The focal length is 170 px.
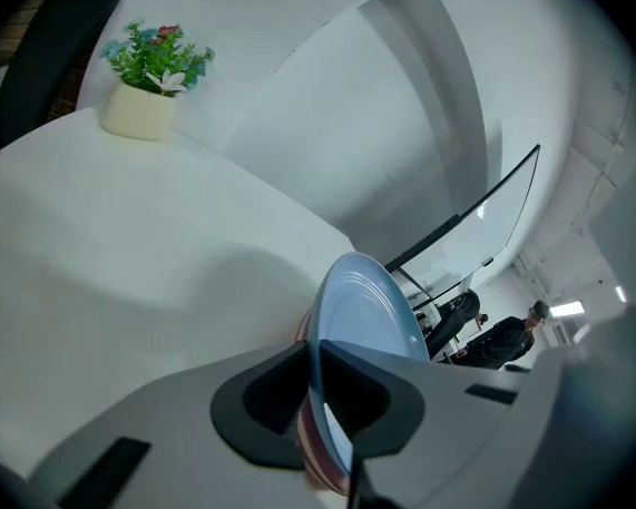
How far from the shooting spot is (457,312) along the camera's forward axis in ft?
2.974

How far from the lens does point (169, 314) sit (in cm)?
10.6

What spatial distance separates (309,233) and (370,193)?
1.617 ft

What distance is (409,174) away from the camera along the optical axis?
71.8cm

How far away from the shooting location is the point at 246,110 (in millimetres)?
276

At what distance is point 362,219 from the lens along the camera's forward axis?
2.847 ft

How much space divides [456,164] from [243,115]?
102.6 centimetres

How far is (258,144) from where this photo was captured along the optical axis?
1.532 feet

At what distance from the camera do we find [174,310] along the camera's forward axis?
111mm

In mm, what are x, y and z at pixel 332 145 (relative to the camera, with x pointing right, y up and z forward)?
(55, 394, 549)

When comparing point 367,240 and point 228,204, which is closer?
point 228,204

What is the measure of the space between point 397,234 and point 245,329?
108.2cm

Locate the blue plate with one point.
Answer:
(368, 307)

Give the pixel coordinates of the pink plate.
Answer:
(315, 450)

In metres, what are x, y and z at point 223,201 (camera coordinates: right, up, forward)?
(-0.152, 0.088, 0.243)

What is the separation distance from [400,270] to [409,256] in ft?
0.326

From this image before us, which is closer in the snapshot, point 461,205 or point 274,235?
point 274,235

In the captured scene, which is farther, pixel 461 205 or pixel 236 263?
pixel 461 205

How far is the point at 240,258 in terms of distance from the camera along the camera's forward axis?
0.662 ft
